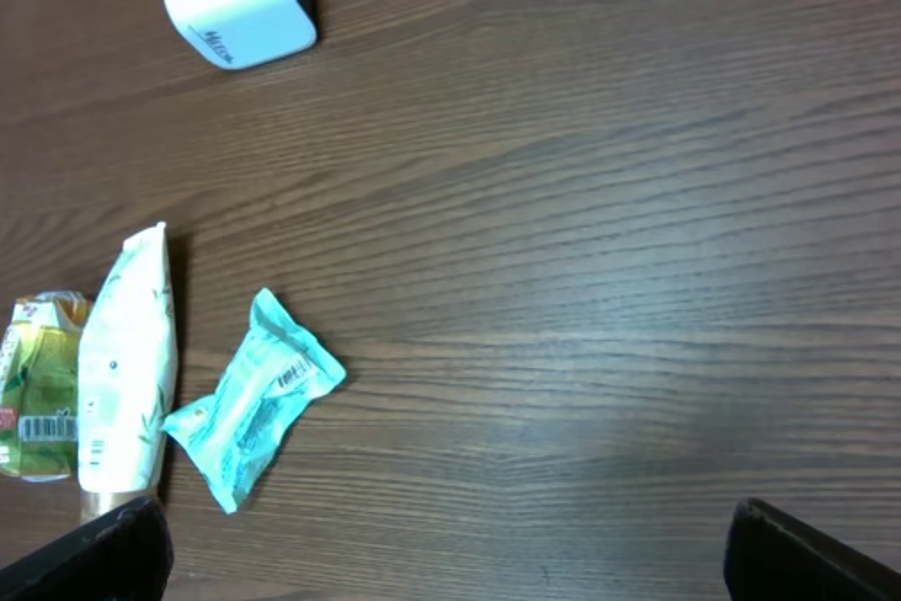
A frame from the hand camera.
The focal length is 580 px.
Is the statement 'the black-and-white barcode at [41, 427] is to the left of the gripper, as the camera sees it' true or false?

true

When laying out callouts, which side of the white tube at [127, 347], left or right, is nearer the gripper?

right

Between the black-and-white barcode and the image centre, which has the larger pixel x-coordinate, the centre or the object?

the centre

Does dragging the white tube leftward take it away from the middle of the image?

yes

